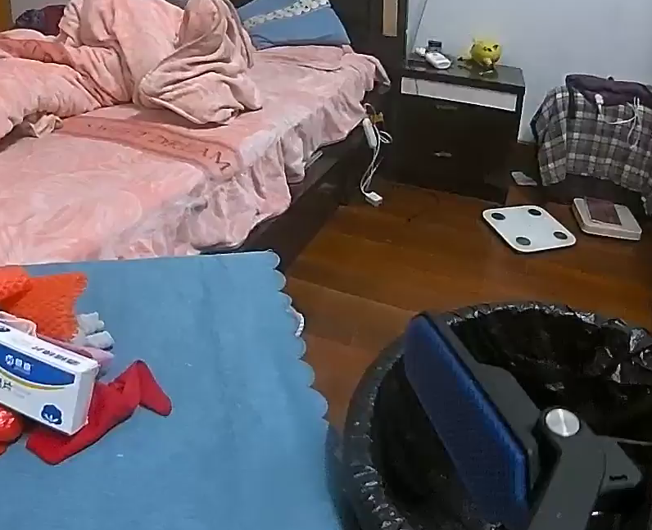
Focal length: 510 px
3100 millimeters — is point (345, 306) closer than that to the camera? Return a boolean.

True

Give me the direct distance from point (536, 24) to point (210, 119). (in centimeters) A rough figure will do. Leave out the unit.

154

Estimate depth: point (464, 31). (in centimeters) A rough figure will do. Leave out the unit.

198

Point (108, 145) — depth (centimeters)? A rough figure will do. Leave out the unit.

102

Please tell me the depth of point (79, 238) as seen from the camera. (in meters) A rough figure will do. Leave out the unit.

0.72

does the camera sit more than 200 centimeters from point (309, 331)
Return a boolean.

False

